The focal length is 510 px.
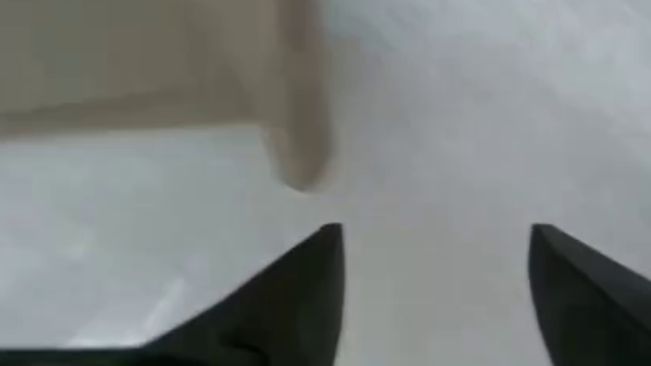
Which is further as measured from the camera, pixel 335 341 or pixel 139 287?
pixel 139 287

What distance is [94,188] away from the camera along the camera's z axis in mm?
229

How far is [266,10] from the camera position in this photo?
19.3 cm

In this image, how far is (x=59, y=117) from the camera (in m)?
0.220

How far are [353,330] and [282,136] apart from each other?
94 millimetres

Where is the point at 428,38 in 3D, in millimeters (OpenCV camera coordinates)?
(40, -56, 190)

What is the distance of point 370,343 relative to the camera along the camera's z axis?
0.771ft

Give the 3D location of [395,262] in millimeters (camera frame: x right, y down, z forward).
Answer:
(31, 35, 221)

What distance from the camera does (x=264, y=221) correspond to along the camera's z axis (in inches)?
8.78

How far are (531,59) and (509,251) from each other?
0.268ft

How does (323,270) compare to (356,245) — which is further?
(356,245)

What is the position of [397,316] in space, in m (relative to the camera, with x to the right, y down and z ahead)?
(0.033, 0.060, 0.229)

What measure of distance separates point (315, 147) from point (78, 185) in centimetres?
10.3

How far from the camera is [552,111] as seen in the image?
0.626 feet

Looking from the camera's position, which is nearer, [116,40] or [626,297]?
[626,297]

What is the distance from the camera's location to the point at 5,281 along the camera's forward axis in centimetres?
25.1

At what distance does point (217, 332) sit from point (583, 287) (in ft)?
0.179

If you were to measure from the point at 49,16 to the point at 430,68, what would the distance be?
0.485 feet

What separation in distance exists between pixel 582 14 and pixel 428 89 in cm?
6.4

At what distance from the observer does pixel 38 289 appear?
249mm

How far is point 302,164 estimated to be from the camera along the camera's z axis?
8.35 inches
